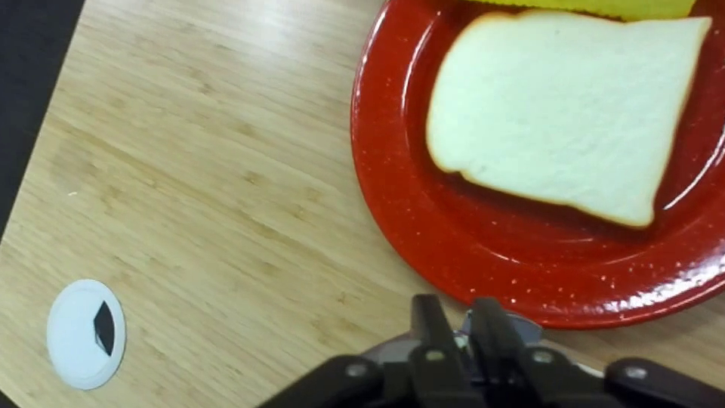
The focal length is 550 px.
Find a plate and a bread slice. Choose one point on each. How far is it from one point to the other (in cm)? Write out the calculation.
Plate: pixel (581, 272), depth ≈ 30.4 cm
Bread slice: pixel (560, 92), depth ≈ 30.4 cm
Gap in the image plane ≈ 9.9 cm
Depth gap = 30.4 - 30.4 = 0.0 cm
Total distance = sqrt(gap in the image plane^2 + depth gap^2) = sqrt(9.9^2 + 0.0^2) = 9.9 cm
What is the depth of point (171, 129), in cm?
44.4
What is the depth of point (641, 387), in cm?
11.6
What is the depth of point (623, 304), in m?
0.290
